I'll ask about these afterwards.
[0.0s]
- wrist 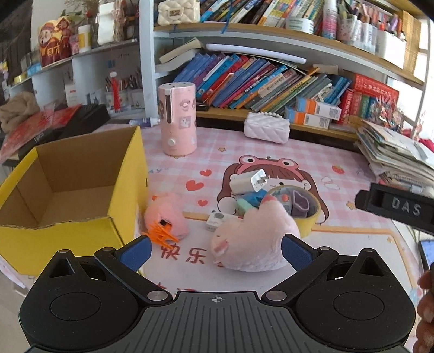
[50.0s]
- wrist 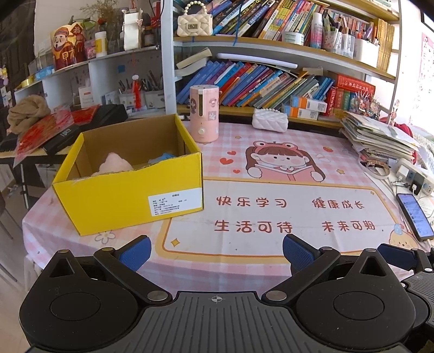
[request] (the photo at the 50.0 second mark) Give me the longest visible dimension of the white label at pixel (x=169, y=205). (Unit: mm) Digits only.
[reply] 89
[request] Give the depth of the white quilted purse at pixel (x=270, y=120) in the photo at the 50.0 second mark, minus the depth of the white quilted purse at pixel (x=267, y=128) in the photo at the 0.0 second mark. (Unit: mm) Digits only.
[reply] 135
